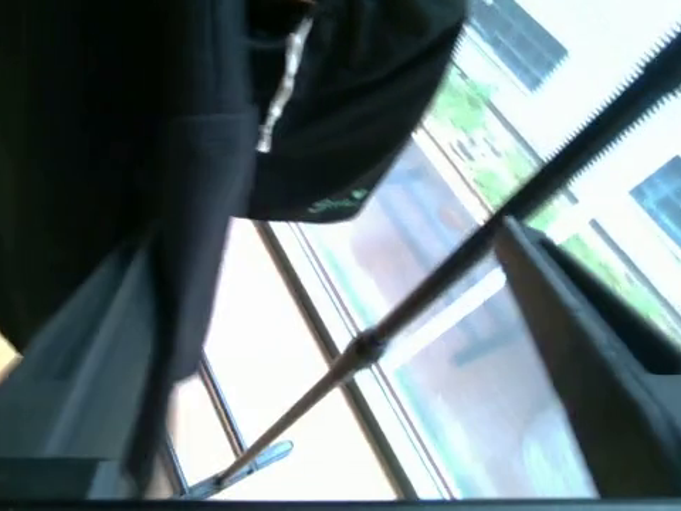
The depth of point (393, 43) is 438 mm.
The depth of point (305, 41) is 422 mm.
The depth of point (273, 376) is 1245 mm.
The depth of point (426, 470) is 1268 mm.
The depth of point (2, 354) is 1024 mm.
